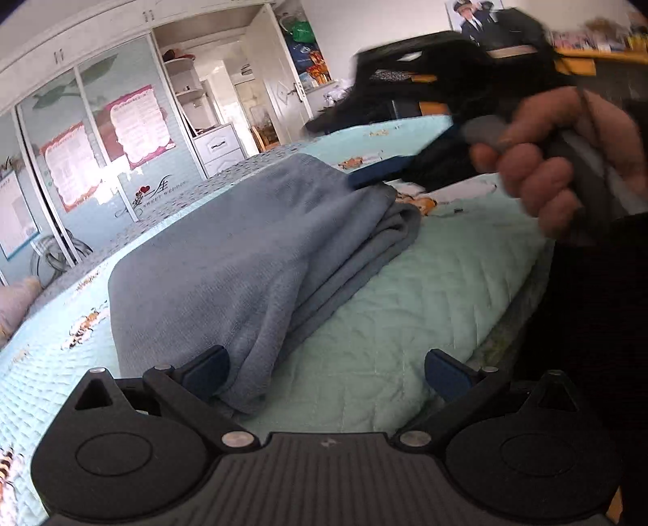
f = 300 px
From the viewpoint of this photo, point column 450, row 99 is 16.4 cm away.
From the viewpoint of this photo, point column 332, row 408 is 14.0 cm away.
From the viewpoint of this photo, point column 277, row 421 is 14.3 cm away.
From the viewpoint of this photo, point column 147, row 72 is 176.1 cm away.
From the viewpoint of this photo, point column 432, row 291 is 18.6 cm away.
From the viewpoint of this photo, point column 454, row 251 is 21.2 cm away.
